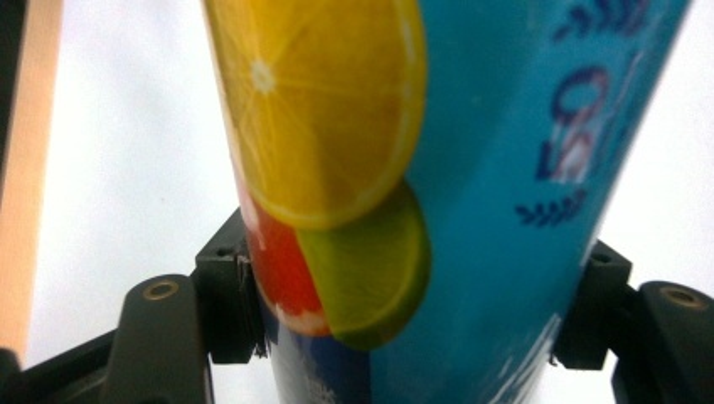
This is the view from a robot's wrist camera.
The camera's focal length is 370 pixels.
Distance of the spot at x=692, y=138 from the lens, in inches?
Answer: 9.8
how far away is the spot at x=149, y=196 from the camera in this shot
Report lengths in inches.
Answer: 7.6
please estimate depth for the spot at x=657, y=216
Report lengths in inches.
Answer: 9.4
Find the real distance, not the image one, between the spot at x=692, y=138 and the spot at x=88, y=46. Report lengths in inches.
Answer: 15.0
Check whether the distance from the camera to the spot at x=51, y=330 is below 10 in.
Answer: yes
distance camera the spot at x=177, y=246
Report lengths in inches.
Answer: 7.6
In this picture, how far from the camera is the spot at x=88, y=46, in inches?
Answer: 7.7
